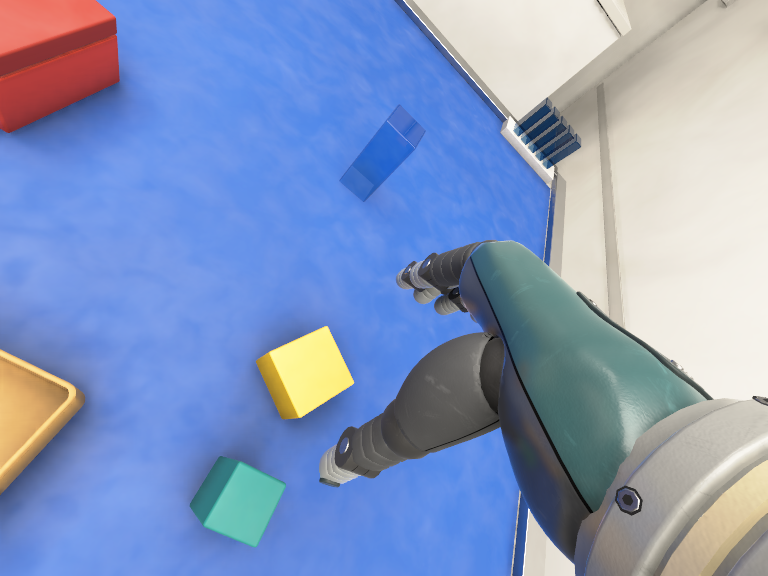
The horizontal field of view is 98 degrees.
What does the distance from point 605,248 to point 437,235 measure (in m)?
0.996

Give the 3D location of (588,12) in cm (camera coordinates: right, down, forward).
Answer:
(89.4, -120.5, 145.7)

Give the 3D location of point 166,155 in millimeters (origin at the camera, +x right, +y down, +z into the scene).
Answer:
(-214, -130, 327)

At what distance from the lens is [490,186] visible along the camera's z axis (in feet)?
2.215

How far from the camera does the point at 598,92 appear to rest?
79.36 inches

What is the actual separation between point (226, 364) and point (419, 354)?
22.5 centimetres

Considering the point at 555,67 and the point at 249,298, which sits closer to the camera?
the point at 249,298

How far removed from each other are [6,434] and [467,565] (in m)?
0.417

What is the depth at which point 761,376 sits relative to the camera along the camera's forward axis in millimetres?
677

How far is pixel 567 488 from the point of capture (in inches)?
2.49

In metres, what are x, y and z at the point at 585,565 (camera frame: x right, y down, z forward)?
(0.037, 0.050, 0.060)

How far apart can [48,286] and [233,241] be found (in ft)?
0.457

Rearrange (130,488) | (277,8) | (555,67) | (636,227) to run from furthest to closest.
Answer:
(555,67)
(636,227)
(277,8)
(130,488)

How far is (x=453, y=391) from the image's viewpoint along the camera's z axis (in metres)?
0.096

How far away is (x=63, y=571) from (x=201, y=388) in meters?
0.125

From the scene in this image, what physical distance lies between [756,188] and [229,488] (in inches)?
54.60

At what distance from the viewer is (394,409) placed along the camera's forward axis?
119 millimetres

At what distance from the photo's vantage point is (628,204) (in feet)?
4.134

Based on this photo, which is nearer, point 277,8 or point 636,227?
point 277,8

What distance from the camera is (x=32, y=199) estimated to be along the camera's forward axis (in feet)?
0.845

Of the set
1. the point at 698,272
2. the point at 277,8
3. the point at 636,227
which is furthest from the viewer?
the point at 636,227

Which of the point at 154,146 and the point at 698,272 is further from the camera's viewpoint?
the point at 698,272

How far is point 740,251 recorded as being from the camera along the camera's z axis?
33.52 inches
